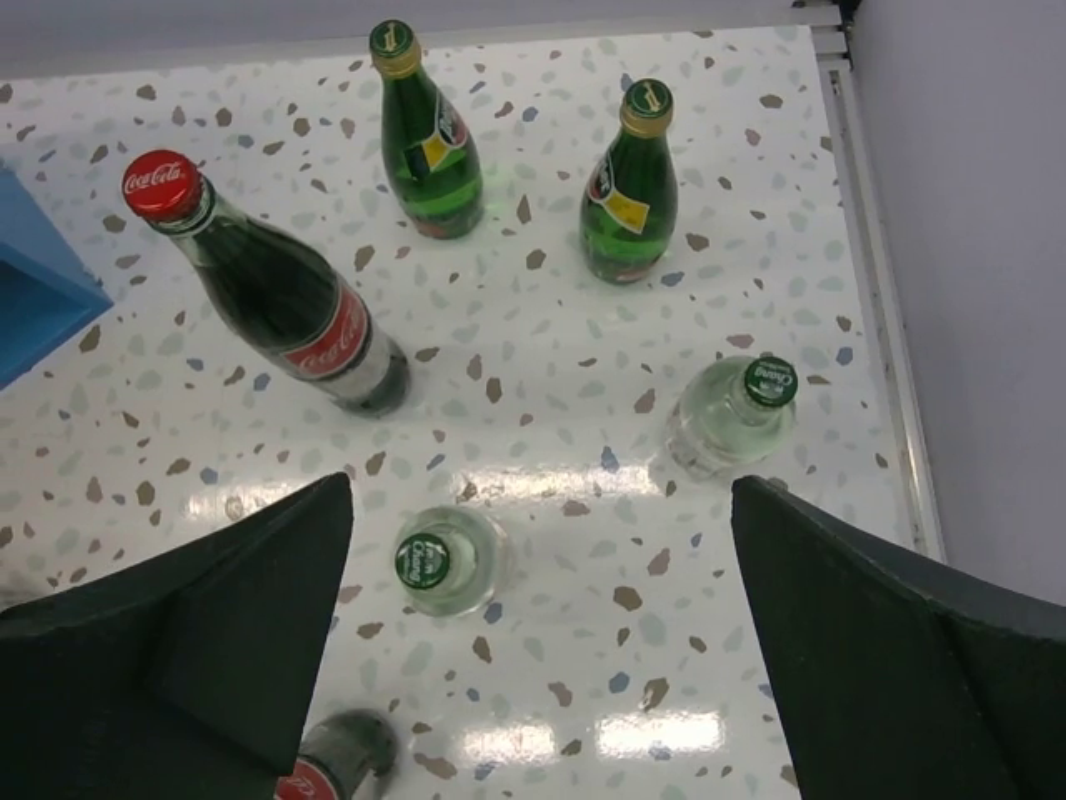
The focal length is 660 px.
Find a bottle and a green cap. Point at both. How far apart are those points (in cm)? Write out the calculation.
Bottle: pixel (272, 287), depth ≈ 30.2 cm
Green cap: pixel (772, 382), depth ≈ 33.0 cm
Offset across the image ≈ 24.4 cm
Depth offset = 33.0 - 30.2 = 2.8 cm
Straight-line distance = sqrt(offset across the image^2 + depth offset^2) = sqrt(24.4^2 + 2.8^2) = 24.6 cm
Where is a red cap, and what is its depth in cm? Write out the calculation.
Location: (160, 182)
Opposite edges: (124, 185), (200, 185)
Apparent span = 200 - 124 = 76 px
Physical span ≈ 2.7 cm
Depth = focal length * physical span / apparent span = 660 * 2.7 / 76 = 23.4 cm
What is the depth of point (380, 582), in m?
0.476
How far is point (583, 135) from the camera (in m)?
0.554
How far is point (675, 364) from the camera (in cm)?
50.8
